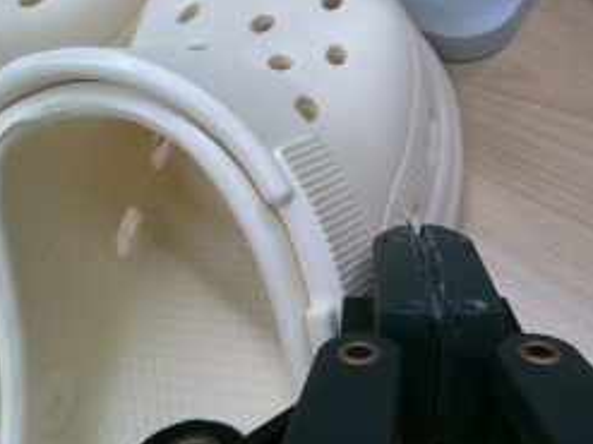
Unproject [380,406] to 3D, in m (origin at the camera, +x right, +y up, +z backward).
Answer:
(0.010, -0.021, -0.059)

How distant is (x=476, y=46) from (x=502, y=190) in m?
0.062

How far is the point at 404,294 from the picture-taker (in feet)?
0.263

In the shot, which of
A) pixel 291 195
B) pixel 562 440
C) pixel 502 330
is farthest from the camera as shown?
pixel 291 195

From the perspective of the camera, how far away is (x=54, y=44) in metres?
0.194

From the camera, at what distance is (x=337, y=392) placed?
0.062 m

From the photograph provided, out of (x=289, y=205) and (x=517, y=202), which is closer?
(x=289, y=205)

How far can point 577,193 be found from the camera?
165 mm

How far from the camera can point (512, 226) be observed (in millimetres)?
167

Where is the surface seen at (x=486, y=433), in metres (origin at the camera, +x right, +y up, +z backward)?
(0.028, -0.032, -0.073)

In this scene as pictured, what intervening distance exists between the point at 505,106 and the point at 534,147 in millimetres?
21

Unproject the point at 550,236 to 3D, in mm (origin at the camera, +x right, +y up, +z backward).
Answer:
(83, -5, -161)

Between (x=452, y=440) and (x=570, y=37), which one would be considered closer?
(x=452, y=440)

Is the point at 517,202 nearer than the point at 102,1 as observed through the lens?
Yes

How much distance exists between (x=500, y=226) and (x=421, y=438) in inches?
4.34

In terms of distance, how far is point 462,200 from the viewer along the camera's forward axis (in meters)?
0.178

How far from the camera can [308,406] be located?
6.0 cm

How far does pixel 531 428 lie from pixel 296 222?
5.2cm

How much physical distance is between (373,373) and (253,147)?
4.5cm

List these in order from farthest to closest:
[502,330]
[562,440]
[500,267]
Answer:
[500,267], [502,330], [562,440]

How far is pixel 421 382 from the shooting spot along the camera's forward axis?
7.5 cm

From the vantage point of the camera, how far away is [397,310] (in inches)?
2.98
